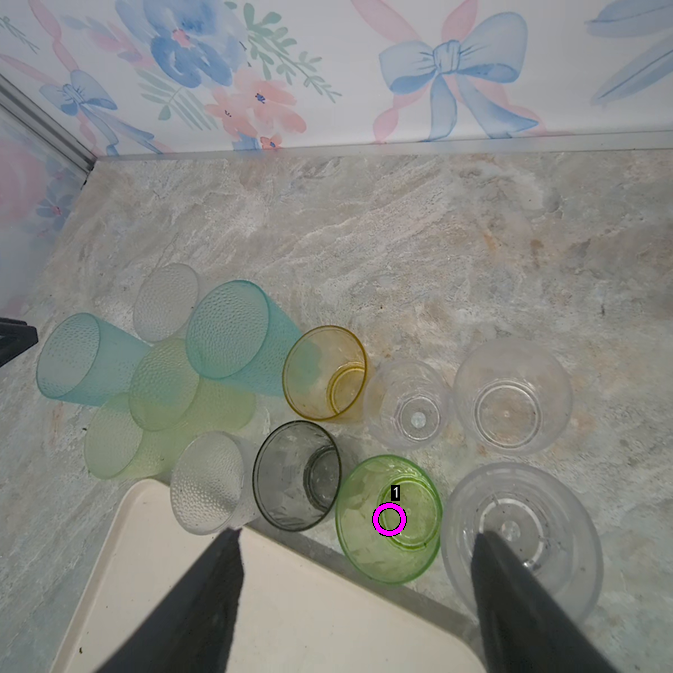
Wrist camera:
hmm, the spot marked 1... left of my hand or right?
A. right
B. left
A
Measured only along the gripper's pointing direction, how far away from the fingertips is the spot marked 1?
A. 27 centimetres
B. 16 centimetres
B
